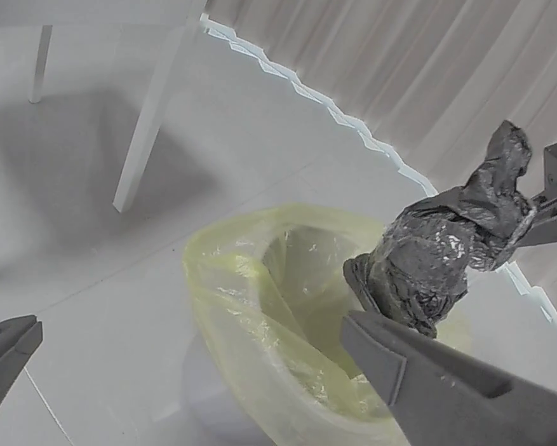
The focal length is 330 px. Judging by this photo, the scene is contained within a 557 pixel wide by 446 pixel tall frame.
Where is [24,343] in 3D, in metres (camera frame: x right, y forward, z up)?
(-0.066, 0.072, -0.037)

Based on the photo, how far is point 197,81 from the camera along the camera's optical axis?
1052 millimetres

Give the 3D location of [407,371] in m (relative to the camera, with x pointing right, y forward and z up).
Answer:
(0.031, 0.076, -0.034)

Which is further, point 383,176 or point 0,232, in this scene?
point 383,176

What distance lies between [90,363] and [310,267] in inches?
11.77

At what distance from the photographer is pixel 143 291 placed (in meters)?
0.476

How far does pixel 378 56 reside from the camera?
1.332 metres

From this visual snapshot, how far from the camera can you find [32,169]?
0.477m

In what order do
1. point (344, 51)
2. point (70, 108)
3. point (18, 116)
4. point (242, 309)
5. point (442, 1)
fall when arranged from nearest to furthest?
point (242, 309) < point (18, 116) < point (70, 108) < point (442, 1) < point (344, 51)

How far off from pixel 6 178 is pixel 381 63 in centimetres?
142.2

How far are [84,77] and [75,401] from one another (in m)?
0.788

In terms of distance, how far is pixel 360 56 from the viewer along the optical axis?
1.402 m

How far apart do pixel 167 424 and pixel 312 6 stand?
1.618m

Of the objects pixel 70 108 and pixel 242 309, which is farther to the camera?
pixel 70 108

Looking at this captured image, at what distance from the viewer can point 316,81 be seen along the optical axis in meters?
1.511

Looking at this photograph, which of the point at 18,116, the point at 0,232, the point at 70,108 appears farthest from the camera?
the point at 70,108

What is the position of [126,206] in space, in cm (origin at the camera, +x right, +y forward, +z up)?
(-26.1, 53.4, 2.4)

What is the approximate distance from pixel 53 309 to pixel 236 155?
594 millimetres

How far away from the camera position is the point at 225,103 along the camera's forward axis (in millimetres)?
1031

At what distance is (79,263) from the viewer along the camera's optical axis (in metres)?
0.438

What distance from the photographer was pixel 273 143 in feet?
3.291

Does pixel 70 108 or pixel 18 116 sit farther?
pixel 70 108

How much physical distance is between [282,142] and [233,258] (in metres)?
0.803
